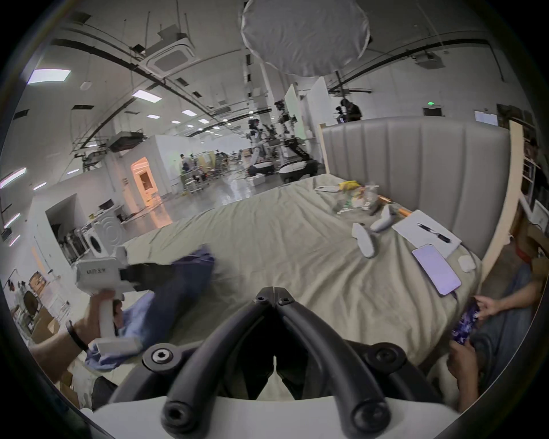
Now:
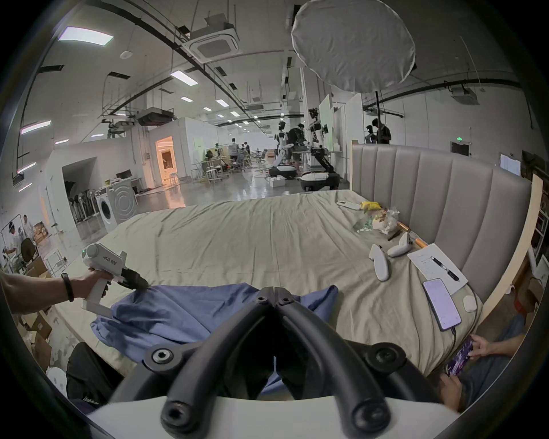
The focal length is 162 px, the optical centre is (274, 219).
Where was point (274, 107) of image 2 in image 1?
[241, 107]
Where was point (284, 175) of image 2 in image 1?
[263, 172]
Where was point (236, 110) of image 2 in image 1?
[204, 117]
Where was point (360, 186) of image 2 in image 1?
[336, 167]
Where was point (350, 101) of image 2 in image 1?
[314, 86]
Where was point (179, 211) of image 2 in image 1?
[165, 229]
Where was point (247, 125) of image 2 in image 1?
[218, 130]
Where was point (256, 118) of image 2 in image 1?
[225, 121]
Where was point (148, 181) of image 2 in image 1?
[131, 206]
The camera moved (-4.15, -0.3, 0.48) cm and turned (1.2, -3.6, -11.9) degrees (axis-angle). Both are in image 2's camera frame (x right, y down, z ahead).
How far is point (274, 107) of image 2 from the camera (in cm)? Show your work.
Same point in image 1: (241, 107)
Lens distortion: too large to triangulate
Depth by eye ≈ 643.7 cm
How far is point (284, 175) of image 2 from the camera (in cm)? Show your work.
Same point in image 1: (263, 172)
Lens distortion: small
With the camera's turn undone = (263, 172) rotated by (-1.2, 3.6, 11.9) degrees = (283, 175)
Disparity in x = 283 − 284 = -1 px, too small to triangulate
Depth by eye ≈ 396.6 cm
